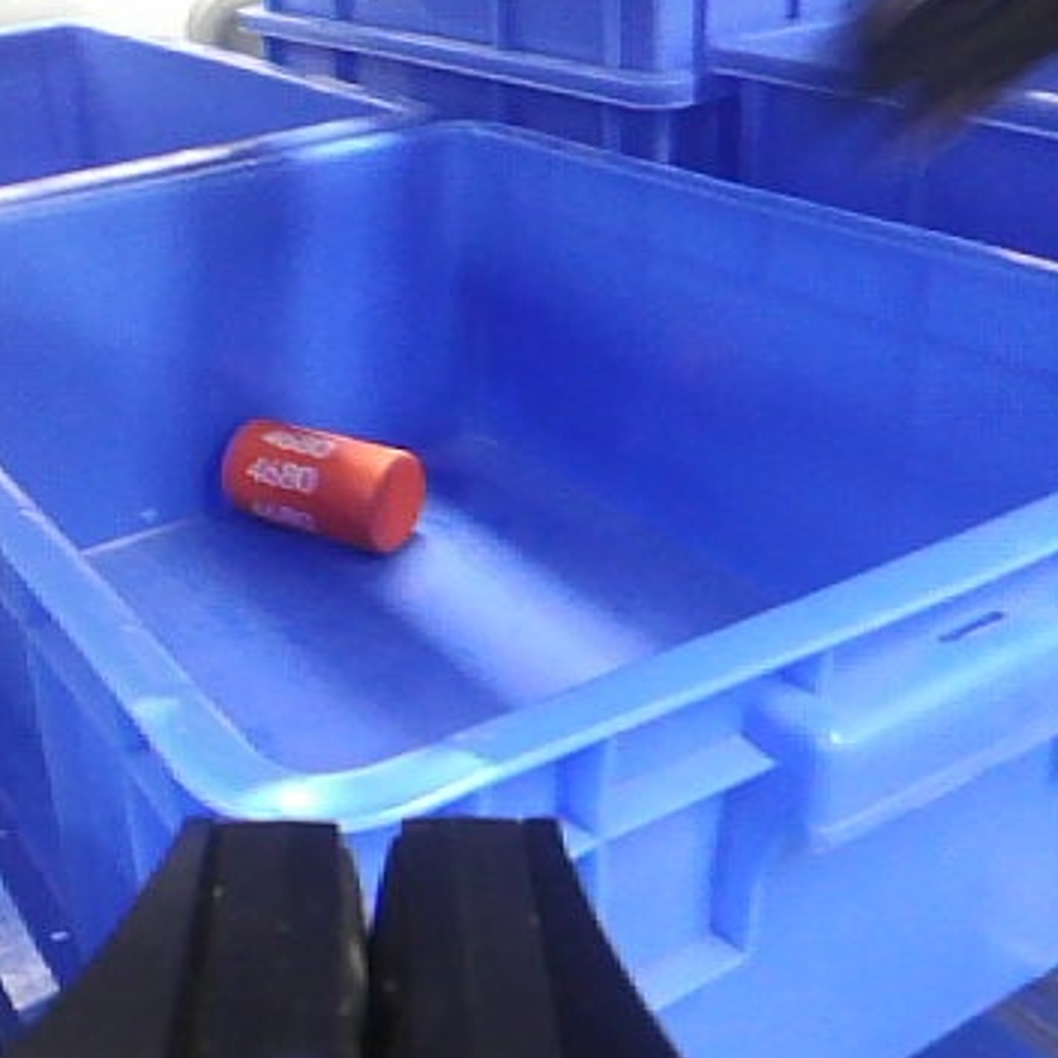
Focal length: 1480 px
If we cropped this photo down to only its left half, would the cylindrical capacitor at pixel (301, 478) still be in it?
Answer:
yes
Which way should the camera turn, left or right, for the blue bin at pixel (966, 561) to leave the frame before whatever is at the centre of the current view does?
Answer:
left
